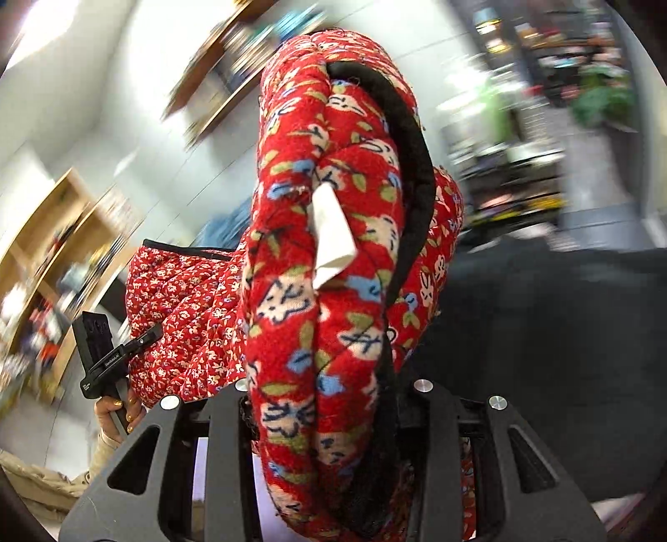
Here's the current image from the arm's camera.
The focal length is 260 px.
Depth estimate for point 383,440, please. Use inches. Leave out the unit.
2.6
Give me the depth of point 414,437. Use inches. Leave out the unit.
2.8
From where this photo was taken, how far away is the white label at 331,233 in inches? Leave out the unit.
2.5
